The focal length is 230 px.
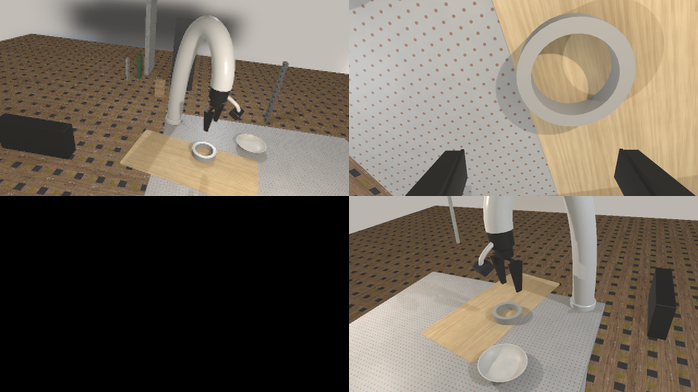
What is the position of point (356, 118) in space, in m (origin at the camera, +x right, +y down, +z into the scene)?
(-0.192, 0.024, 0.262)

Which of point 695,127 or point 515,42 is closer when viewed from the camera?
point 515,42

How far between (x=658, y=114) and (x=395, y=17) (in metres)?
0.274

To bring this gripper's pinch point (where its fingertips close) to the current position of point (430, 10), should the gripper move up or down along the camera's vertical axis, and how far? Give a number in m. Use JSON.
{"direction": "up", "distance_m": 0.110}

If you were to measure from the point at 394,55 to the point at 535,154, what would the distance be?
0.606 ft

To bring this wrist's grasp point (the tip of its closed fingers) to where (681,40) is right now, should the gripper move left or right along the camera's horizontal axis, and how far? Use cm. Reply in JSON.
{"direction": "right", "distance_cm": 13.1}

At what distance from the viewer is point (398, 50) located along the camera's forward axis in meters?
0.222

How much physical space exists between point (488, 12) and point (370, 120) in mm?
188

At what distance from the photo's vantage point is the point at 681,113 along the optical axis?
23.4cm

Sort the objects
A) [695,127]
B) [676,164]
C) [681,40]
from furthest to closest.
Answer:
[676,164]
[695,127]
[681,40]

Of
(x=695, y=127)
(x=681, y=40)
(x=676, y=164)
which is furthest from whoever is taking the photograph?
(x=676, y=164)

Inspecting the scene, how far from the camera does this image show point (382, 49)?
8.75 inches

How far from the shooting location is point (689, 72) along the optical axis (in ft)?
0.702

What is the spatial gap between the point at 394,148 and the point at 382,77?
0.315 feet

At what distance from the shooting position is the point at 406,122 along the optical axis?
26.0 centimetres

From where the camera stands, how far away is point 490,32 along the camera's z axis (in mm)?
209

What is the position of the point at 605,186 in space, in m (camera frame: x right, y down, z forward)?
(0.104, 0.112, 0.287)

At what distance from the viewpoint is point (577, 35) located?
0.671 feet

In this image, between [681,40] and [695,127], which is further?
[695,127]

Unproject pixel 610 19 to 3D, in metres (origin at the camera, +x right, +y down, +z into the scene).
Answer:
(0.075, -0.068, 0.197)

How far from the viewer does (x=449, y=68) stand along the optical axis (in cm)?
22.7

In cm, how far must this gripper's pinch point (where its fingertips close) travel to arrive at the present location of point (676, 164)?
23.2

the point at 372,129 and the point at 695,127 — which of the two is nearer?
the point at 695,127

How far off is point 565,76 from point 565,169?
0.122m

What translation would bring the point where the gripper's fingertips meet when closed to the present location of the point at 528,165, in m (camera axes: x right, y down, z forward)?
(-0.003, 0.051, 0.167)

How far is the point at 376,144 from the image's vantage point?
0.913ft

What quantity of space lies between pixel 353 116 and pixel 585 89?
26.1 centimetres
